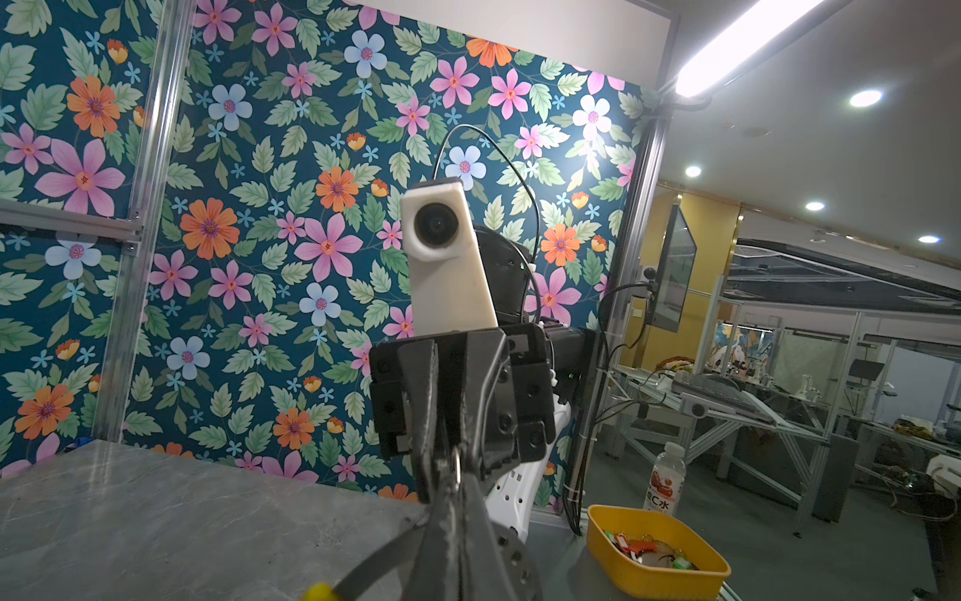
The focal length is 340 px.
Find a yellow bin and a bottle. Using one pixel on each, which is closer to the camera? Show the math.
Yellow bin: pixel (645, 583), depth ≈ 58.1 cm
Bottle: pixel (668, 472), depth ≈ 80.0 cm
Compare the depths: 58.1 < 80.0
Closer: yellow bin
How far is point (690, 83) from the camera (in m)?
0.62
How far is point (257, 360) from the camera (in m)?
0.74
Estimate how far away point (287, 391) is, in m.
0.75
